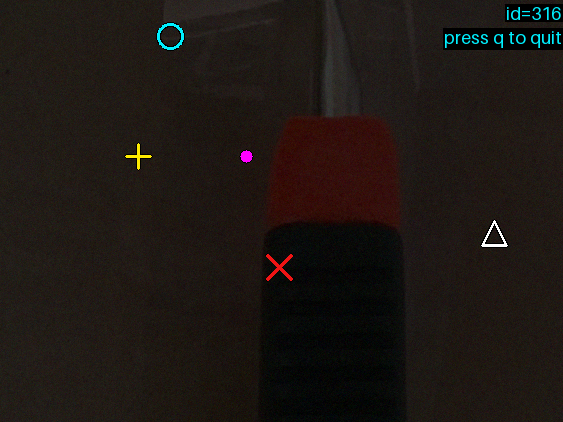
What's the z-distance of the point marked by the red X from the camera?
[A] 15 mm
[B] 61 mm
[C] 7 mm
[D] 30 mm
B
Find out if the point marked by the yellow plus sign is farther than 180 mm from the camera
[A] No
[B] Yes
A
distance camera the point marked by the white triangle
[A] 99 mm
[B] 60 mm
A
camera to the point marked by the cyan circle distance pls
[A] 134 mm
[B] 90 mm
B
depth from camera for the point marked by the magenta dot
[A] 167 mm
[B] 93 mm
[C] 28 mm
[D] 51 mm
B
